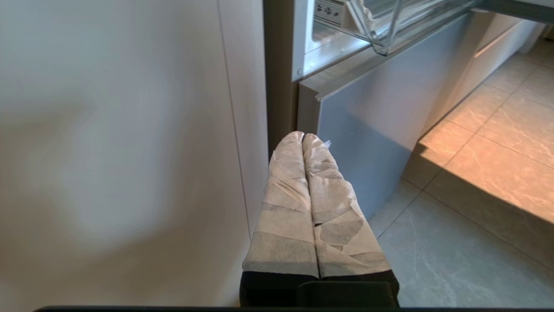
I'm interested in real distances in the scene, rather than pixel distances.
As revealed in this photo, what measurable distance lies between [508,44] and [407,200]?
4.441 ft

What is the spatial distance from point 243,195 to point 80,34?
1.284 feet

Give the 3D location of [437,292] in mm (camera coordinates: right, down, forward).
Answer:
(557, 474, 995)

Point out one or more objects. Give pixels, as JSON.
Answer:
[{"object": "drawer", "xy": [384, 27]}]

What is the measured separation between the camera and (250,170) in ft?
1.80

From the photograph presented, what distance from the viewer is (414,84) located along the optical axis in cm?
69.0

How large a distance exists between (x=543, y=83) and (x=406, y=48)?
2000mm

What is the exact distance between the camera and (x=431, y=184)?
1.31m

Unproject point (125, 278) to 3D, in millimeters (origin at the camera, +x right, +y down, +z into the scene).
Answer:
(-242, 195, 455)

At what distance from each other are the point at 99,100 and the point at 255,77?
0.698ft

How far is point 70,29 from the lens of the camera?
9.52 inches

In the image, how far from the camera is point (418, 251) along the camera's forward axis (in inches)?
43.25

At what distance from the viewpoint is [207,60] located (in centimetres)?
35.3

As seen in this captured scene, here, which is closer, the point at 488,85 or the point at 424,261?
the point at 424,261

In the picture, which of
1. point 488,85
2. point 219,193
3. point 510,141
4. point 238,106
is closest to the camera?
point 238,106

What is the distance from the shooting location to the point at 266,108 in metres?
0.49

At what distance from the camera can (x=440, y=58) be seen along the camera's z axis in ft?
2.39

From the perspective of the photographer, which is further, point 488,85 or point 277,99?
point 488,85
